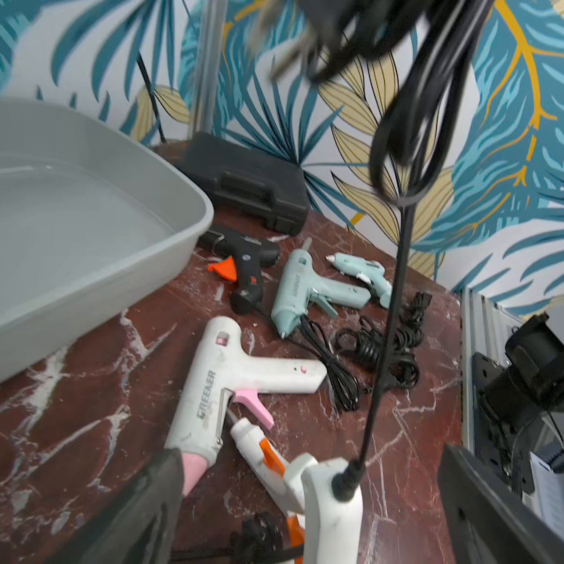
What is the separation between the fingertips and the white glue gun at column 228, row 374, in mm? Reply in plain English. About 227 mm from the white glue gun at column 228, row 374.
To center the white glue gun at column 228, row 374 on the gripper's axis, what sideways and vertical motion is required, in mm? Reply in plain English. To line the gripper up with the white glue gun at column 228, row 374 in its own frame, it should move 79 mm left and 126 mm down.
